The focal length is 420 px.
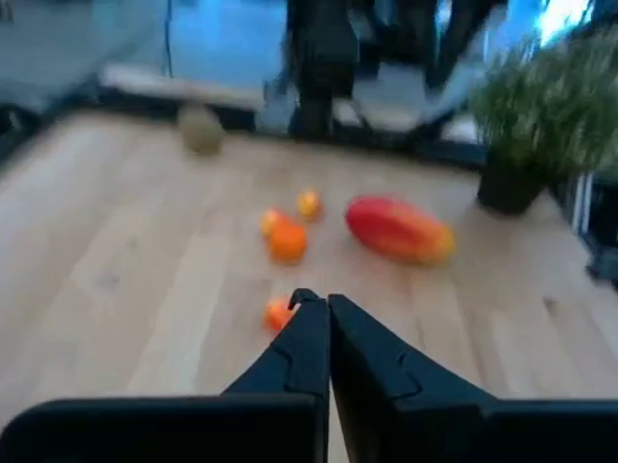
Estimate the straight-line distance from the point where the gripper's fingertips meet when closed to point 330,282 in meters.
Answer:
0.310

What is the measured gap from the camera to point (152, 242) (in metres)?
0.425

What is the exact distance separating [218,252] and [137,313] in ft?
0.341

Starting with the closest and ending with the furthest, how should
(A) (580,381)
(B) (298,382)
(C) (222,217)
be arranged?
(B) (298,382)
(A) (580,381)
(C) (222,217)

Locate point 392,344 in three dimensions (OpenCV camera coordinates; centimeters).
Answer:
(1.5, 2.0, 7.6)

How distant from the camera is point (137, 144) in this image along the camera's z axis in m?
0.569

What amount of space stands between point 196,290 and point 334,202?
8.56 inches

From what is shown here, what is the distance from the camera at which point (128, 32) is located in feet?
11.711

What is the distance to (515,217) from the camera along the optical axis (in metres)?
0.557

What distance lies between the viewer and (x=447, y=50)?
28.0cm

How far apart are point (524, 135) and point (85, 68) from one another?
10.571 ft

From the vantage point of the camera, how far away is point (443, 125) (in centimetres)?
60.3

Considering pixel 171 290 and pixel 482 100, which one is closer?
pixel 171 290

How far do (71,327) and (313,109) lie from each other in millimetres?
442

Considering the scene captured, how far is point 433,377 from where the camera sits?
2.52 inches

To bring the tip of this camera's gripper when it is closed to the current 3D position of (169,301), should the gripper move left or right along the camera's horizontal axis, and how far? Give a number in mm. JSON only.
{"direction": "left", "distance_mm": 130}

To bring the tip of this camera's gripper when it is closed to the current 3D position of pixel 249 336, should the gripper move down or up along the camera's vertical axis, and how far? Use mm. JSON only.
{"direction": "down", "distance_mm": 70}

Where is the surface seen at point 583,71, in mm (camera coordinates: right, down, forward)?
(267, -156, 420)

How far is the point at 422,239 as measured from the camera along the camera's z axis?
43.5cm

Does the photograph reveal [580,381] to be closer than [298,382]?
No

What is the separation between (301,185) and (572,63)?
1.031ft

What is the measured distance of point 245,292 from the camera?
39.3cm

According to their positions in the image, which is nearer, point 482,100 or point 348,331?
point 348,331

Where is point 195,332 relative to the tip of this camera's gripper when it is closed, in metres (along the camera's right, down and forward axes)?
(-0.101, 0.066, 0.240)

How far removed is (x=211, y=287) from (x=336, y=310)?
314 millimetres

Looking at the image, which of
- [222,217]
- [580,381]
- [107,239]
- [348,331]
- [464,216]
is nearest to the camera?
[348,331]

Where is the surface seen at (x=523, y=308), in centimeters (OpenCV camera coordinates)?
(21.6, 7.8, 43.1)
